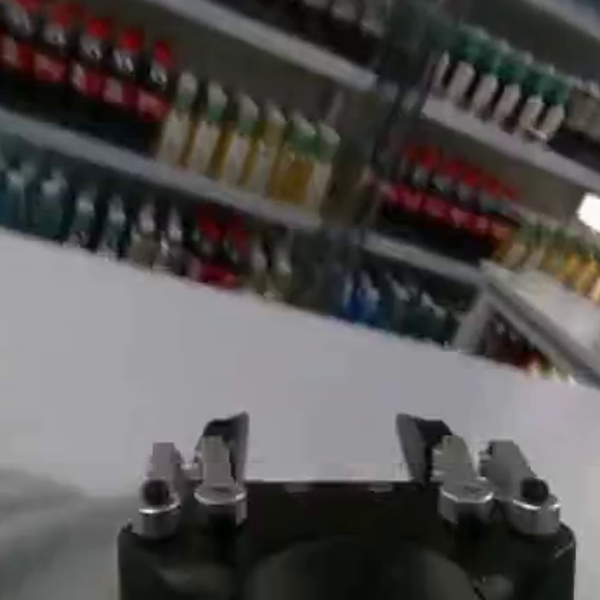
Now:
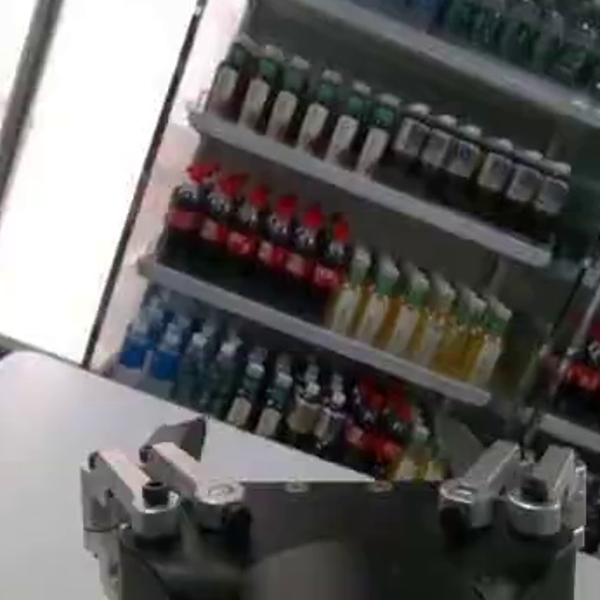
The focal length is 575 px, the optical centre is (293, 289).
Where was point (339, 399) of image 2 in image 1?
[176, 234]
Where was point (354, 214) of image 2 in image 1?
[182, 38]
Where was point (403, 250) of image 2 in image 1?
[232, 77]
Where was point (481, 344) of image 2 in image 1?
[312, 170]
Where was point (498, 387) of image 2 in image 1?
[327, 211]
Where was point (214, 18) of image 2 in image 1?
out of view
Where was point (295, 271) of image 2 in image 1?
[115, 100]
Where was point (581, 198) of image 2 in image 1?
[403, 16]
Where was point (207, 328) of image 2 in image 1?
[26, 167]
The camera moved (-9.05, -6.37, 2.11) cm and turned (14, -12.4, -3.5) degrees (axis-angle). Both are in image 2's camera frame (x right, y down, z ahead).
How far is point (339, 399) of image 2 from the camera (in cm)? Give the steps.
Same point in image 1: (176, 234)
Lens distortion: small
With the camera's turn undone = (176, 234) rotated by (-14, 12.4, 3.5) degrees = (301, 372)
Shift in x = 301 - 339 = -38 px
Pixels from centre = 301 - 293 = 8 px
Depth = (focal length · move right - pixels from centre · move ahead) / shift = (575 · (-9.05) - 8 · 2.11) / (-38) = (-5203.75 - 16.88) / (-38) = -5220.63 / (-38) = 137.4 cm
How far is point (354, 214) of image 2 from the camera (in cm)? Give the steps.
Same point in image 1: (182, 38)
Lens distortion: small
With the camera's turn undone = (182, 38) rotated by (-14, 12.4, 3.5) degrees = (322, 193)
Shift in x = 322 - 354 = -32 px
Pixels from centre = 322 - 293 = 29 px
Depth = (focal length · move right - pixels from centre · move ahead) / shift = (575 · (-9.05) - 29 · 2.11) / (-32) = (-5203.75 - 61.19) / (-32) = -5264.94 / (-32) = 164.5 cm
